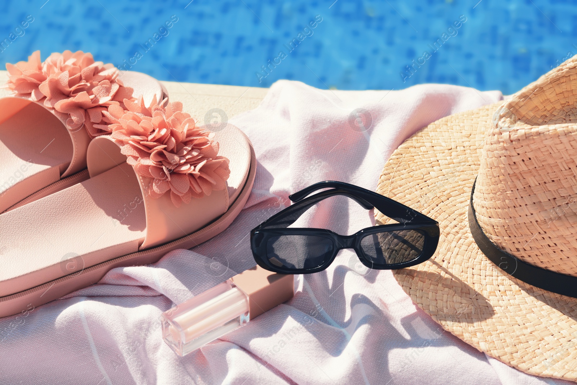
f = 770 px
Let me check the distance from the flower appliqué on slipper at (71,87) to the lip gloss tube at (224,308). (Unit: m) Number only.
0.239
I need to know which is nearer the camera, the black sunglasses or point (413,163).
black sunglasses
Give me the depth of the lip gloss tube. (Unit: m) Number only.
0.554
Along the viewing direction, how far away is the sunglasses lens at (299,251)? (Unit: m) Number only.
0.561
